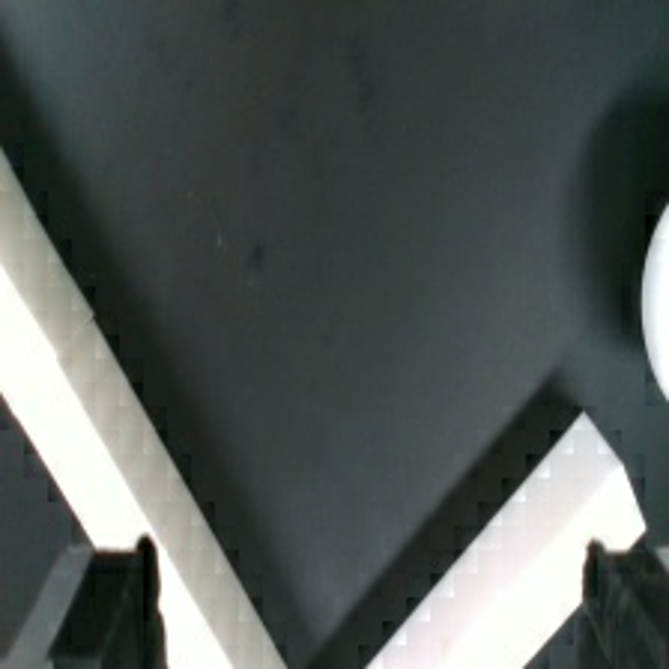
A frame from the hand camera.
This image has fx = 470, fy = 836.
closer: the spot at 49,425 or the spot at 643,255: The spot at 49,425
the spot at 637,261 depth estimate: 20.1 centimetres
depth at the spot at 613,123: 19.1 centimetres
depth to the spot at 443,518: 21.8 centimetres
